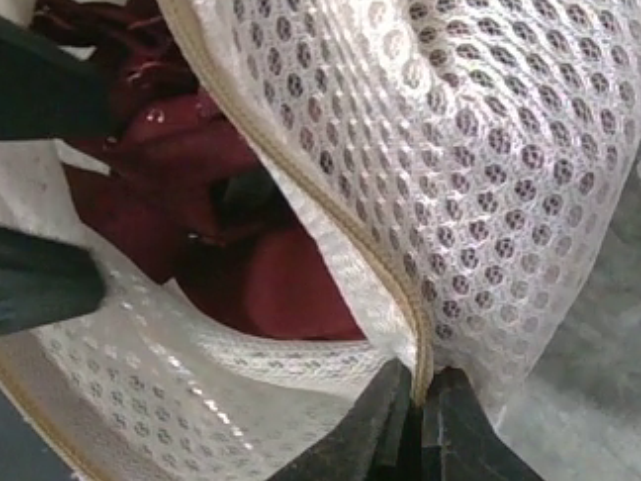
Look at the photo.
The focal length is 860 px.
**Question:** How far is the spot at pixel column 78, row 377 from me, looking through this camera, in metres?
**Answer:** 0.174 metres from the camera.

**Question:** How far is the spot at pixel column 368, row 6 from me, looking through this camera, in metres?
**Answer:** 0.117 metres from the camera.

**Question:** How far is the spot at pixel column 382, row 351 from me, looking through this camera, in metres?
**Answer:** 0.141 metres from the camera.

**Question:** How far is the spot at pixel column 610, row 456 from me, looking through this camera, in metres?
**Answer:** 0.181 metres from the camera.

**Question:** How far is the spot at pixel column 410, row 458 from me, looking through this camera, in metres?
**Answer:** 0.104 metres from the camera.

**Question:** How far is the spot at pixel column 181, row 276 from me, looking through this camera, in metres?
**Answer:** 0.183 metres from the camera.

